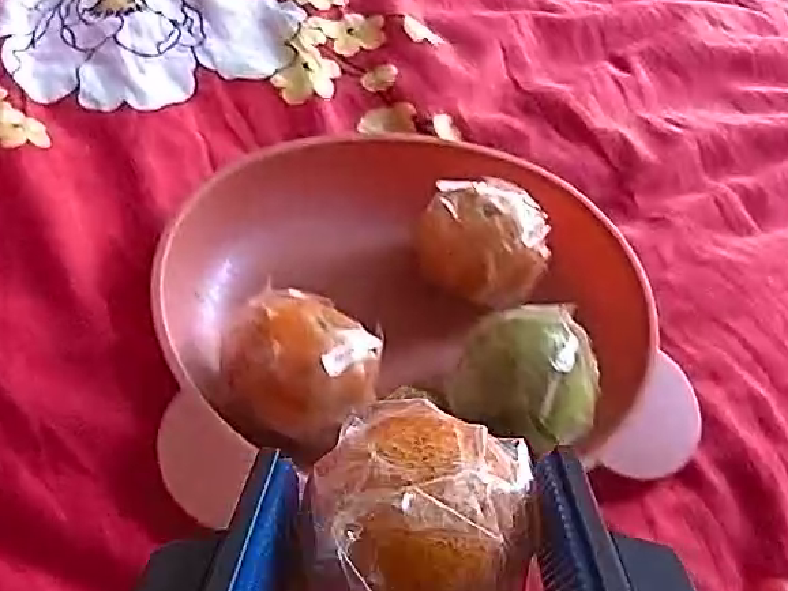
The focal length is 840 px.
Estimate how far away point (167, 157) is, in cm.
28.0
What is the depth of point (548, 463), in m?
0.11
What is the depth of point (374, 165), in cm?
28.4
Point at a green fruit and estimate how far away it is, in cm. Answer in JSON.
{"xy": [529, 372], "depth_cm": 22.3}
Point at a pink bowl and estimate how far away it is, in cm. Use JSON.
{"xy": [325, 213], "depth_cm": 27.3}
